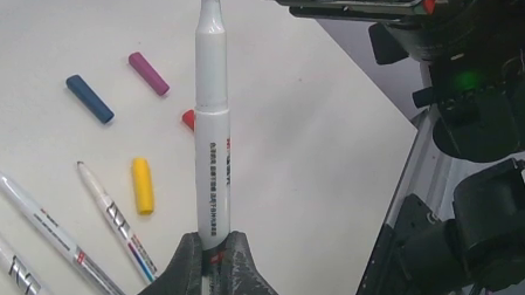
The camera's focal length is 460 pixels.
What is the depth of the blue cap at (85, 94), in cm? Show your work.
Physical size ~ 4.3 cm
Edge pixels: (69, 77), (110, 120)
Size in the image = sqrt((110 - 69)**2 + (120 - 77)**2) = 59 px
Depth = focal length * physical size / size in the image = 460 * 4.3 / 59 = 33.5 cm
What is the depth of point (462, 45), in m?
0.235
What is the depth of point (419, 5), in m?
0.143
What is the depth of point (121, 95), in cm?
36.7
